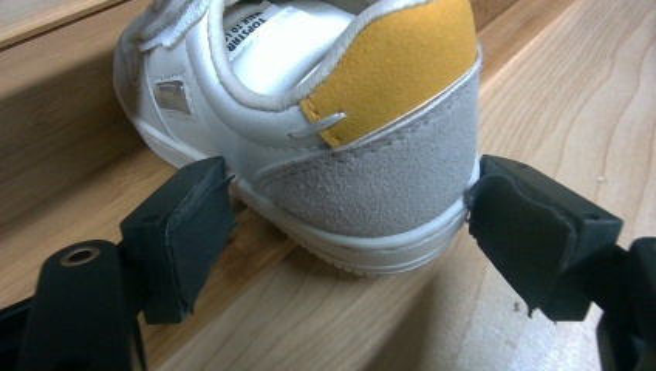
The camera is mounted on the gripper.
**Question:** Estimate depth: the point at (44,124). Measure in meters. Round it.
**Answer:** 0.16 meters

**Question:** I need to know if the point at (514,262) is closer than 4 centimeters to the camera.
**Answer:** No

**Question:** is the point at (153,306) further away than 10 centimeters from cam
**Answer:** No

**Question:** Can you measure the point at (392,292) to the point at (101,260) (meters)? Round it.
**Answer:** 0.09 meters

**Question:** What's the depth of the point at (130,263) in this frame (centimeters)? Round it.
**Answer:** 7 centimeters

